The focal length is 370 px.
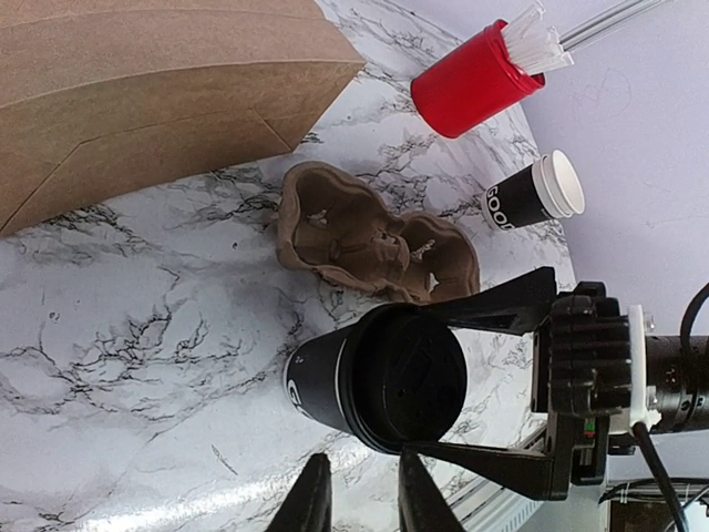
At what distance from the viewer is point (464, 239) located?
0.365 metres

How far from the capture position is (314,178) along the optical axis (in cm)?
28.8

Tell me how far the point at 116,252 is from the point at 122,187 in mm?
45

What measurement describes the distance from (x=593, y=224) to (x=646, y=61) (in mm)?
387

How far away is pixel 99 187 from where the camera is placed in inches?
7.87

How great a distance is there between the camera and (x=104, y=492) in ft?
0.570

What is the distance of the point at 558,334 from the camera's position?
98 millimetres

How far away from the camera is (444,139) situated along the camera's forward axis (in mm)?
485

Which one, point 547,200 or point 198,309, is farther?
point 547,200

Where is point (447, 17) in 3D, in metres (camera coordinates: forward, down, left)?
(0.595, -0.494, -0.166)

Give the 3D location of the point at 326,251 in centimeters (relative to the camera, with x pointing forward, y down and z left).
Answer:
(32.1, -1.9, 3.0)

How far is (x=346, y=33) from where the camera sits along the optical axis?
0.419 metres

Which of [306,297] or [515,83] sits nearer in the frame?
[306,297]

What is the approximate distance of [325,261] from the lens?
1.043 ft

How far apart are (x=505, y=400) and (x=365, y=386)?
32.7 cm

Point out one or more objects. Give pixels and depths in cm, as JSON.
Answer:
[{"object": "tabletop", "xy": [134, 334], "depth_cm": 21.5}, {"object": "cardboard cup carrier", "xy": [377, 238], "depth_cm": 31.3}]

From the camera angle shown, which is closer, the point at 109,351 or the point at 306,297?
the point at 109,351

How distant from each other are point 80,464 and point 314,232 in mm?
256
